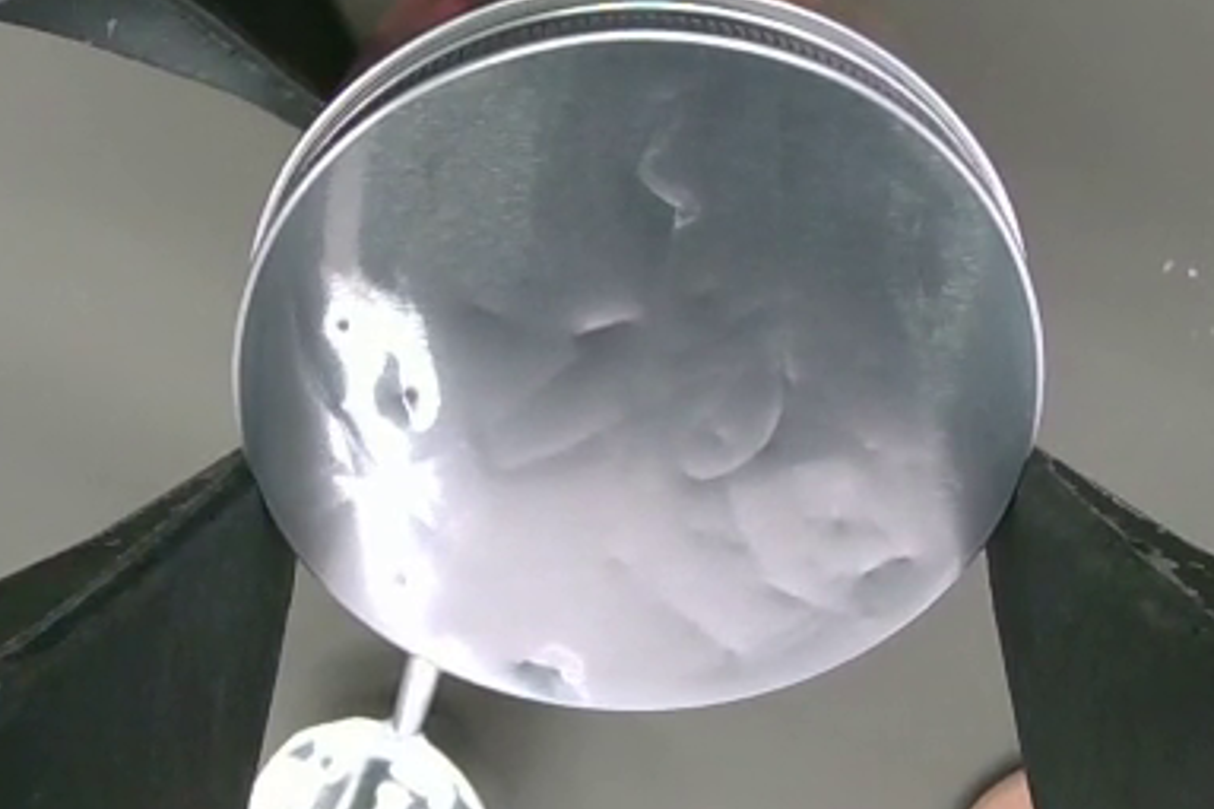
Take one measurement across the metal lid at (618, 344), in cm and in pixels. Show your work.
True size ≈ 7.7 cm
Opposite edges: (239, 344), (1038, 344)
Size in pixels = 1038 − 239 = 799 px
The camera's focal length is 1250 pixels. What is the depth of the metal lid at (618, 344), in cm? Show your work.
Depth = focal length × true size ÷ size in pixels = 1250 × 7.7 ÷ 799 = 12.0 cm
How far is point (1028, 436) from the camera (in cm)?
12.7
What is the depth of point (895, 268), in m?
0.117
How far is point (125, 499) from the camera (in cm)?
26.5
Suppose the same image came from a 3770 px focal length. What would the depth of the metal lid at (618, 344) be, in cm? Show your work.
Depth = focal length × true size ÷ size in pixels = 3770 × 7.7 ÷ 799 = 36.3 cm
